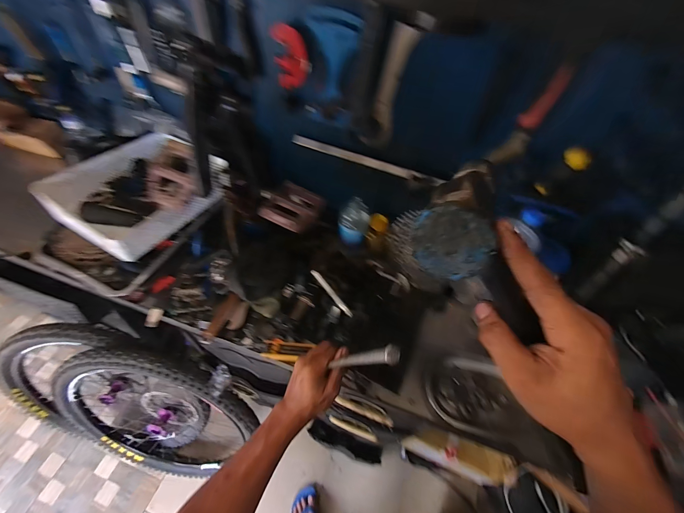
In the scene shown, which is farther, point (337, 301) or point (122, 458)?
point (122, 458)

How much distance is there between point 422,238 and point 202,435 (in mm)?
1325

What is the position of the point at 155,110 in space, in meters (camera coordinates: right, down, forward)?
(-0.494, -0.388, 0.796)

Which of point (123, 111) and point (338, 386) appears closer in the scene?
point (338, 386)

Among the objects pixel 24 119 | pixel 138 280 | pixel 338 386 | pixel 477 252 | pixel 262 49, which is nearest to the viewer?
pixel 477 252

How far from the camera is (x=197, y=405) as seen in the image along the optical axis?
1.051 m

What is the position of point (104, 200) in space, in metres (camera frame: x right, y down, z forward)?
(-0.561, -0.131, 0.708)

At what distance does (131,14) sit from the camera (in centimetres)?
59.1

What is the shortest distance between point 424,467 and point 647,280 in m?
1.059

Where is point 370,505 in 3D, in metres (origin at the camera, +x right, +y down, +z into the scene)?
(0.113, 0.975, 1.174)

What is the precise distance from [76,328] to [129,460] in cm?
64.2

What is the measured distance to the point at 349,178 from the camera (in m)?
0.742

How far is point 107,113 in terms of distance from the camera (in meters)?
0.736

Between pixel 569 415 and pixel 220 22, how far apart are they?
753 mm

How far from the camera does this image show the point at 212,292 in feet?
2.236

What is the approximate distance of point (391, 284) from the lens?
2.529 feet

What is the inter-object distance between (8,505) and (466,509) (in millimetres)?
1721

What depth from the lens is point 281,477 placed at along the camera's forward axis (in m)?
1.200

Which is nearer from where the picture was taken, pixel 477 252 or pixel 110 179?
pixel 477 252

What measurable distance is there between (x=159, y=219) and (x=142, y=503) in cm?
122.1

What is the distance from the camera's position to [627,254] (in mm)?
569

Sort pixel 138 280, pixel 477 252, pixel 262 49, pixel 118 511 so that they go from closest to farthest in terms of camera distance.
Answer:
1. pixel 477 252
2. pixel 262 49
3. pixel 138 280
4. pixel 118 511

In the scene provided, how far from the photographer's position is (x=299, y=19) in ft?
1.663
